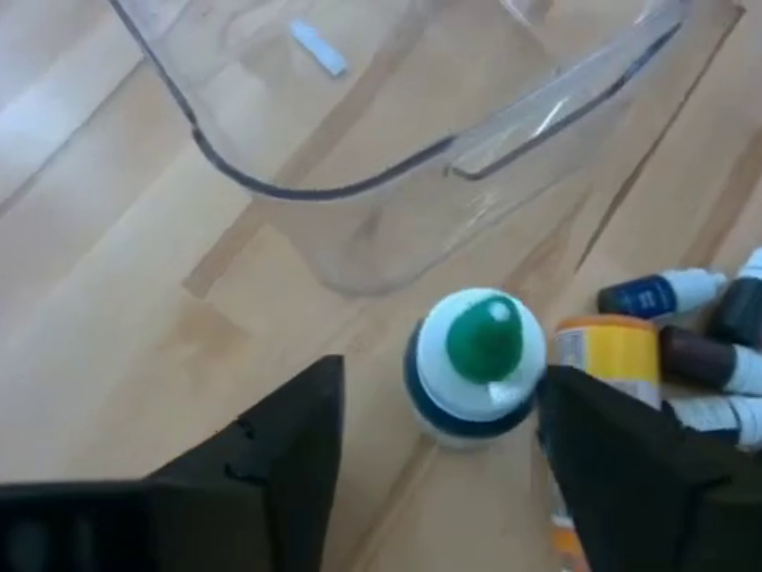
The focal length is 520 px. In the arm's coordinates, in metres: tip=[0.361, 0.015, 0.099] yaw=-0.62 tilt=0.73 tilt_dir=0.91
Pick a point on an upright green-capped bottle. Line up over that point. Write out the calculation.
Upright green-capped bottle: at (475, 358)
Going straight down, the gripper lands at: (446, 382)
Gap right in the image ~ 0.006 m
Gap up in the image ~ 0.004 m
Image right, in the arm's axes = (cos(yaw), sin(yaw)) = (cos(-0.62), sin(-0.62)) = (0.814, -0.581)
Image up, in the arm's axes = (-sin(yaw), cos(yaw)) = (0.581, 0.814)
Move = gap right * image right + gap up * image up = 0.006 * (0.814, -0.581) + 0.004 * (0.581, 0.814) = (0.007, 0.000) m
New position = tip + move = (0.361, 0.015) + (0.007, 0.000) = (0.368, 0.015) m
Length of the move = sqrt(0.007**2 + 0.000**2) = 0.007 m
Lined up to begin with (within 0.02 m)? 0.007 < 0.02, so yes
